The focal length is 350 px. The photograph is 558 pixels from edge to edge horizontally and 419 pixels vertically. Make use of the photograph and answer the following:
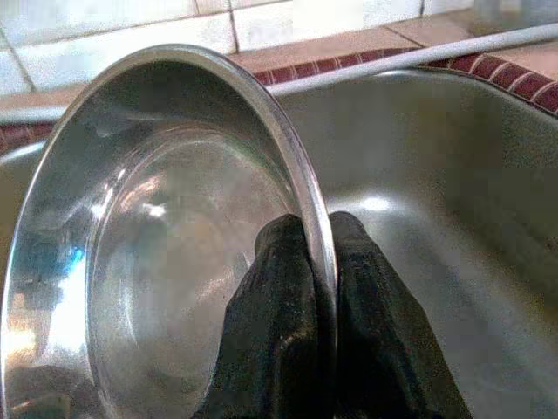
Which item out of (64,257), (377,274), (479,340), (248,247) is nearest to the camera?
(377,274)

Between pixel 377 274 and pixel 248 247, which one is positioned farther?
pixel 248 247

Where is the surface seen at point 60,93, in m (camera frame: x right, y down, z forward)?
(-0.192, -0.100, 0.308)

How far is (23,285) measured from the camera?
0.164m

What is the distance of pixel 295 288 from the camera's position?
6.2 cm

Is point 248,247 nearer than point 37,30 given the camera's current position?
Yes

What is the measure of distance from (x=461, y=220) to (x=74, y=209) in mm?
285

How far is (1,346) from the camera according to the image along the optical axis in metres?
0.154

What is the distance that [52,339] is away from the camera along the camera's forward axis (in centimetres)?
16.3

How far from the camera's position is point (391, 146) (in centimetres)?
31.5

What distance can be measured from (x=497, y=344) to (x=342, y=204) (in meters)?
0.172

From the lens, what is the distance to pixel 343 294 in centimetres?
6.6

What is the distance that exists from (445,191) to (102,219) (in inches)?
10.55

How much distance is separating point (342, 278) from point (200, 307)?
87 millimetres

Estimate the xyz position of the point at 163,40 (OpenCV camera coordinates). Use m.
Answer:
(-0.105, -0.153, 0.321)

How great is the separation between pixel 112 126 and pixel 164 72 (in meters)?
0.051

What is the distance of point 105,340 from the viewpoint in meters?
0.163

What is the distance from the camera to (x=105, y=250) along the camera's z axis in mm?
173

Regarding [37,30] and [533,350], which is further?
[37,30]

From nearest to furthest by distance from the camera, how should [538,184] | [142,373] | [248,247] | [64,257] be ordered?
1. [248,247]
2. [142,373]
3. [64,257]
4. [538,184]

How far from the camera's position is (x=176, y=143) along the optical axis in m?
0.148

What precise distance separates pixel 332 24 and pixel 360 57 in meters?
0.075

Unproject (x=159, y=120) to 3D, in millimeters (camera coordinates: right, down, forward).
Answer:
(-48, -35, 143)
